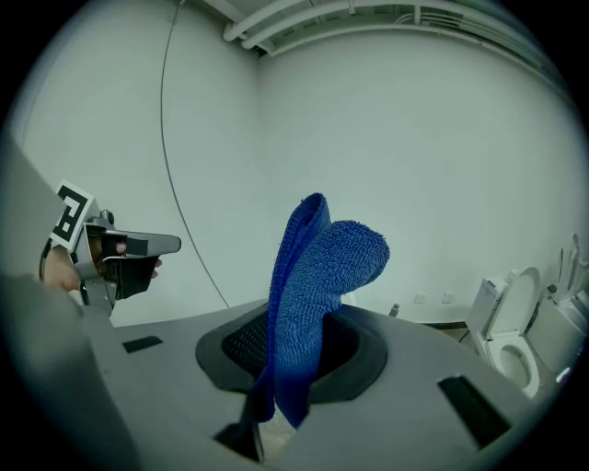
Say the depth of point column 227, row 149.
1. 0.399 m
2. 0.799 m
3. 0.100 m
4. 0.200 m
2. 0.799 m
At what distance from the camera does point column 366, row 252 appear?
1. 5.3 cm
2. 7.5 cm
2. 7.5 cm
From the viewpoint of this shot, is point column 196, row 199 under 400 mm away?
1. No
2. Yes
1. No
